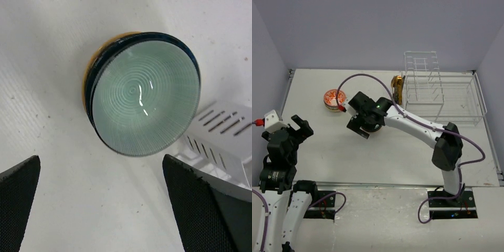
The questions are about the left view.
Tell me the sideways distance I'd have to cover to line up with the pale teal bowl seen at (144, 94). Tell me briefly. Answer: Looks like 0.049 m right.
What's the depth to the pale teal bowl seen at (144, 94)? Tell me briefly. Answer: Estimated at 0.244 m.
